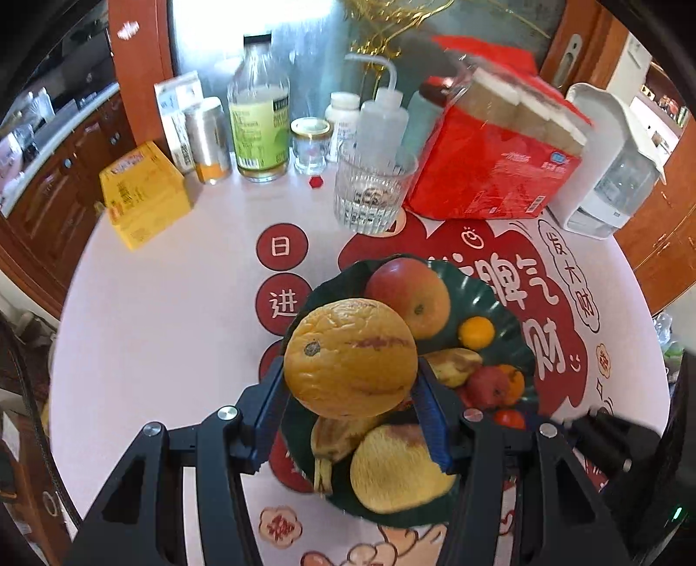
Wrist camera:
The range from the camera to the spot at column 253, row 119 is 23.4 cm.
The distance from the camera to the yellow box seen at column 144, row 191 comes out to 23.0 cm.
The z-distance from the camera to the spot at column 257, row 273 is 25.2 cm.
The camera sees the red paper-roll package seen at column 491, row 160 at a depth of 22.9 cm.
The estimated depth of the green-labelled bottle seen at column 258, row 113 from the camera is 22.8 cm.
